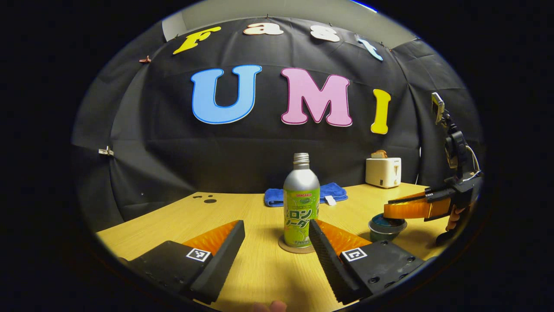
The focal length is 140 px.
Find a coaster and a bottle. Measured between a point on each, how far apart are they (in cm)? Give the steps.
Coaster: at (308, 249), depth ~ 17.2 cm
Bottle: at (301, 186), depth ~ 17.9 cm
Gap in the image plane ~ 12.1 cm
Depth gap = 17.9 - 17.2 = 0.7 cm
Total distance = sqrt(gap in the image plane**2 + depth gap**2) = sqrt(12.1**2 + 0.7**2) = 12.1 cm
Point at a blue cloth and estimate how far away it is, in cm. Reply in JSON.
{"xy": [331, 190], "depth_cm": 47.3}
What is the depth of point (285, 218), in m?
0.197
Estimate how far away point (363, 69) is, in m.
0.473
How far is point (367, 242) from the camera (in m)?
0.075
